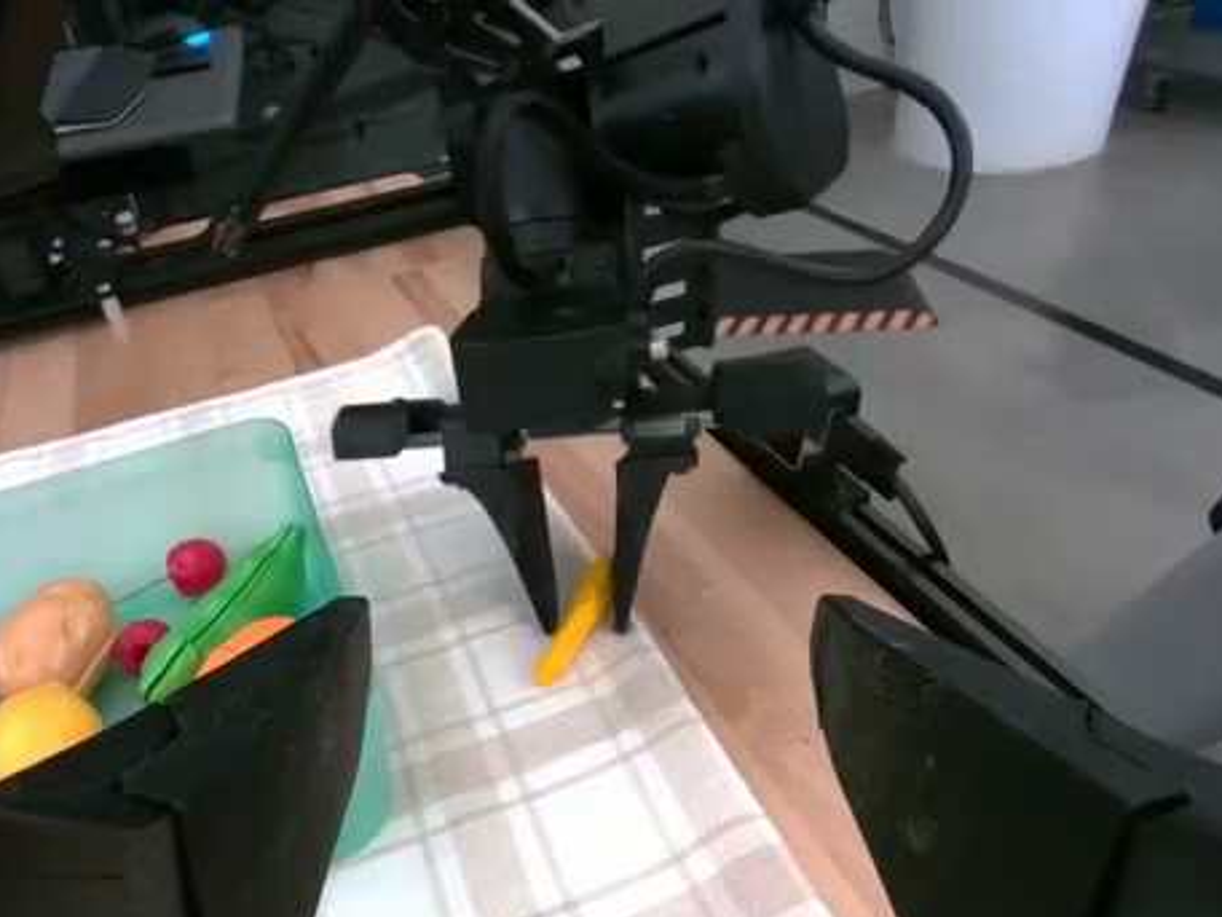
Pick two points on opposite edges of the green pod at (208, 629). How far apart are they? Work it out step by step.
True size ~ 7.9 cm
Edge pixels: (140, 681), (303, 559)
Apparent size = sqrt((303 - 140)**2 + (681 - 559)**2) = 204 px
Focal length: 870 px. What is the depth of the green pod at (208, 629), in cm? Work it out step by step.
Depth = focal length * true size / apparent size = 870 * 7.9 / 204 = 33.7 cm
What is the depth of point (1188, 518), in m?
1.61
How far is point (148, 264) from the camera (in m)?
0.69
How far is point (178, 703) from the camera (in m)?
0.07
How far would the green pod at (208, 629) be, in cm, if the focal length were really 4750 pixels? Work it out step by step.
Depth = focal length * true size / apparent size = 4750 * 7.9 / 204 = 183.9 cm
